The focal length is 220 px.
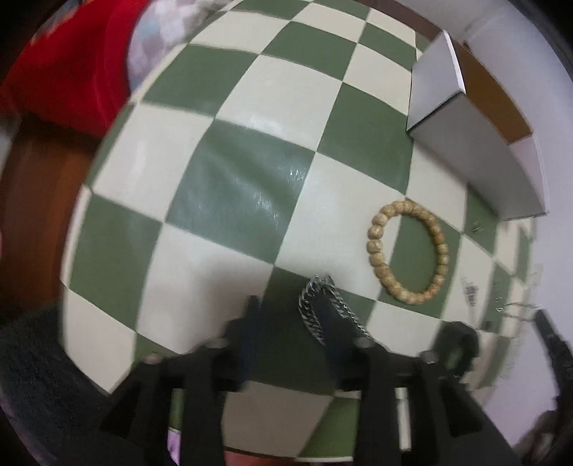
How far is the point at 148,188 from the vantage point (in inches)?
4.83

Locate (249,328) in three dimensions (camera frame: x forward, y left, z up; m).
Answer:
(0.090, 0.017, -0.037)

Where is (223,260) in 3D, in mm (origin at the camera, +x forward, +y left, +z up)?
(129, 39, -11)

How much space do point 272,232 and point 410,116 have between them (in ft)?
0.529

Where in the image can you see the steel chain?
(307,306)

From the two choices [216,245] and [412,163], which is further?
[412,163]

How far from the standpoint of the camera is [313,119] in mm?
141

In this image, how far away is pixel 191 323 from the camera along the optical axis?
12.4 cm

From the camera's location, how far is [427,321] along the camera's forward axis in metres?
0.149

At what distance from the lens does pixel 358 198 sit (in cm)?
14.3

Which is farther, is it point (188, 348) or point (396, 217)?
point (396, 217)

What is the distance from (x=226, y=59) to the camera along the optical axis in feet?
0.435

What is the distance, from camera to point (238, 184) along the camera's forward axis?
0.132 m

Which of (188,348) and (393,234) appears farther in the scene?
(393,234)

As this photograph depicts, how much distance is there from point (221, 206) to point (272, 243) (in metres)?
0.039

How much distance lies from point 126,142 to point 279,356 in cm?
19.2

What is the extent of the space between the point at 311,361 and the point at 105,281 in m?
0.157

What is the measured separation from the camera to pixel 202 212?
5.04 inches
